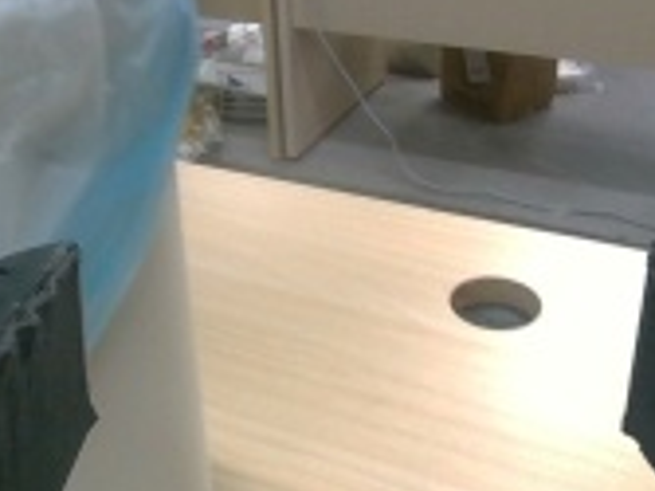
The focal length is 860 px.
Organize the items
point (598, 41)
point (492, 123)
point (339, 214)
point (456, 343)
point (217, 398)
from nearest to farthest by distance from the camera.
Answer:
point (217, 398)
point (456, 343)
point (339, 214)
point (598, 41)
point (492, 123)

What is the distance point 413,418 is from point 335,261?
0.135m

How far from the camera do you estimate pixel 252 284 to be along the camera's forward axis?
497 mm

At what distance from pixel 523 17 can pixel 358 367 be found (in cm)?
125.4

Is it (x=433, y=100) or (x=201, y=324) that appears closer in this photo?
(x=201, y=324)

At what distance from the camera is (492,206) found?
5.611 ft

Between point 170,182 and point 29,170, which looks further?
point 170,182

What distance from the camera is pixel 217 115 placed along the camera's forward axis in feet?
6.949

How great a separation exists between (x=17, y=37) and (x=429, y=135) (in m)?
1.846

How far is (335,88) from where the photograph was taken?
1.998 meters

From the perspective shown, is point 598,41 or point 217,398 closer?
point 217,398

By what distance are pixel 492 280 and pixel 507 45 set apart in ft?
3.867

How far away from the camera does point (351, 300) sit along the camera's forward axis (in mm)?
481

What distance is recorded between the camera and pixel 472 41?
1609 mm

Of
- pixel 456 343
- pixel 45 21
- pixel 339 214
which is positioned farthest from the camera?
pixel 339 214

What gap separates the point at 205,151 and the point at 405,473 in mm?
1677

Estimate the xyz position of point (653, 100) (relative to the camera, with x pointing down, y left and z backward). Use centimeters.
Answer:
(-35.0, -78.1, -209.0)

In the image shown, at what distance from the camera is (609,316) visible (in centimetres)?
46.5

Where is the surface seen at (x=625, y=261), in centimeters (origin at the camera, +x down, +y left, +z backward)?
(0.9, -17.3, -50.7)

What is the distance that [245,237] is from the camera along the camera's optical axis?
537 millimetres

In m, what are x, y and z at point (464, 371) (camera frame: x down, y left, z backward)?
(0.063, -0.068, -0.432)

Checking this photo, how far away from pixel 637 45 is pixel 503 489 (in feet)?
4.258

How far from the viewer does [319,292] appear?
19.24 inches
